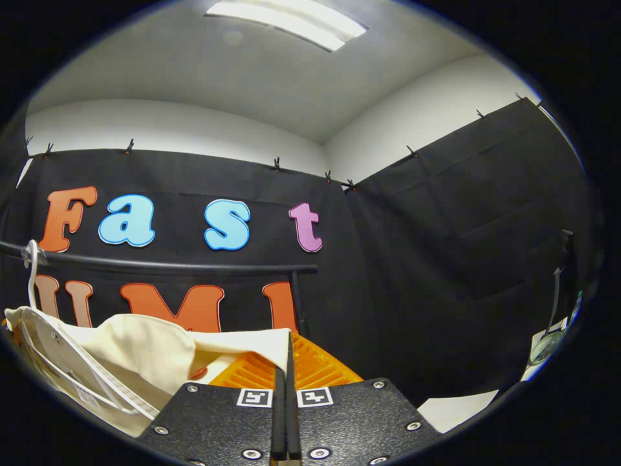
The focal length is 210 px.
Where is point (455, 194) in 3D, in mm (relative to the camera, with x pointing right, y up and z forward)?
(803, 237, 907)

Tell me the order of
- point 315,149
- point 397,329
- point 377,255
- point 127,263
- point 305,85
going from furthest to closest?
point 315,149 > point 305,85 > point 377,255 > point 397,329 > point 127,263

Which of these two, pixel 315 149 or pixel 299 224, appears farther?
pixel 315 149

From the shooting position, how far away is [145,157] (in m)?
0.681

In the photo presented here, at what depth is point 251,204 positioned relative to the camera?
0.919 m

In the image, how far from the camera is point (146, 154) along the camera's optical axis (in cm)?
68.9

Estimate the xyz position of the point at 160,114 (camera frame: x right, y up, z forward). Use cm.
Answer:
(-133.7, 130.7, 124.1)

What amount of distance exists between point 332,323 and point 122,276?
91.1cm

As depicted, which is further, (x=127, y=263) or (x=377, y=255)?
(x=377, y=255)

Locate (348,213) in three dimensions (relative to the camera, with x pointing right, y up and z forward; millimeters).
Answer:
(252, 144, 1322)

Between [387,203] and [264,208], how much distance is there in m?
0.758

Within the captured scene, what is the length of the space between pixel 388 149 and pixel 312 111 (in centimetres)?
92.7

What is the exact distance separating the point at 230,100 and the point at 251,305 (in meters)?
2.037

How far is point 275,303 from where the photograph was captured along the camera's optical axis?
788mm

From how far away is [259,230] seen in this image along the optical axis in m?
0.885

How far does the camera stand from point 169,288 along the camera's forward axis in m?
0.566

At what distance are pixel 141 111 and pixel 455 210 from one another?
8.427ft

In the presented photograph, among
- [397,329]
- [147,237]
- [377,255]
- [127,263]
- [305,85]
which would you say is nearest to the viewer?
[127,263]

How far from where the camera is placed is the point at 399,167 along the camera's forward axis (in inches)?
47.79

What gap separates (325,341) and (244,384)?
0.908 metres

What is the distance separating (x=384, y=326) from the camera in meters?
1.005

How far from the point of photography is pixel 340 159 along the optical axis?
2.053 meters

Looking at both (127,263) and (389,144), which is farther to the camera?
(389,144)
